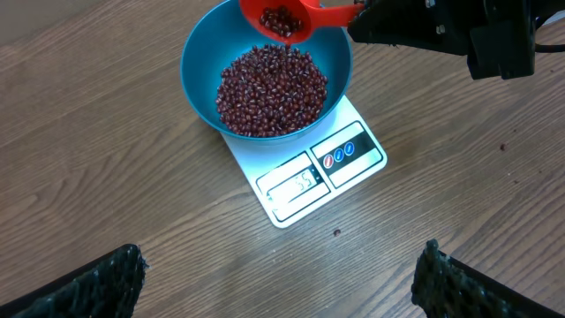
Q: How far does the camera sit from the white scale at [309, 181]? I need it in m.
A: About 0.325 meters.
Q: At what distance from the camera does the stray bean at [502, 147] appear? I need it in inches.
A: About 13.5 inches.
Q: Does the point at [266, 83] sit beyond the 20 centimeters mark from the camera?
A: Yes.
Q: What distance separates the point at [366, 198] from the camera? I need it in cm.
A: About 33.3 centimeters.
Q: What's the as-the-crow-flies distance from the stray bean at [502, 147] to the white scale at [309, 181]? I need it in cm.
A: About 23.9 centimeters.
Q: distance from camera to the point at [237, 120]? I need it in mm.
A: About 312 millimeters.
